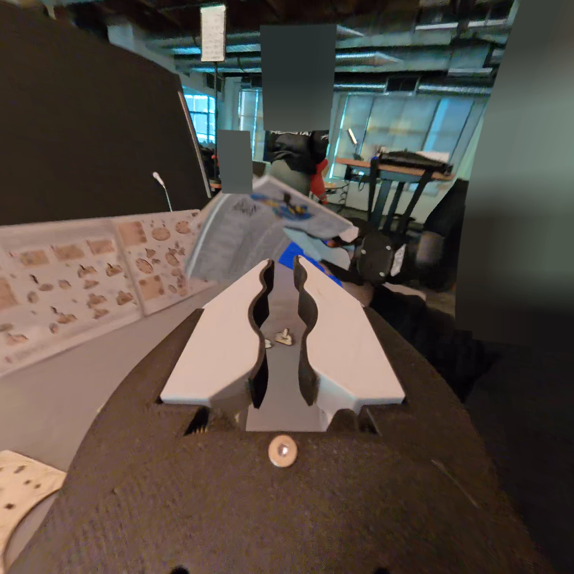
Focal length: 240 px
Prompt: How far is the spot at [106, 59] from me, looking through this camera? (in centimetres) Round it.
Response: about 40 centimetres

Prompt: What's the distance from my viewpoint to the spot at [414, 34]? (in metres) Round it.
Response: about 3.44 metres

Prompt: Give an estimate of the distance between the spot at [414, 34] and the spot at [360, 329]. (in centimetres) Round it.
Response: about 525 centimetres

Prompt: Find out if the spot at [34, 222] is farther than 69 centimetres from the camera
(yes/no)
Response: no

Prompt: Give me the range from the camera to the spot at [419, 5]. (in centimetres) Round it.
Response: about 309 centimetres

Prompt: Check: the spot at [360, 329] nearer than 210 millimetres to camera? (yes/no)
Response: yes

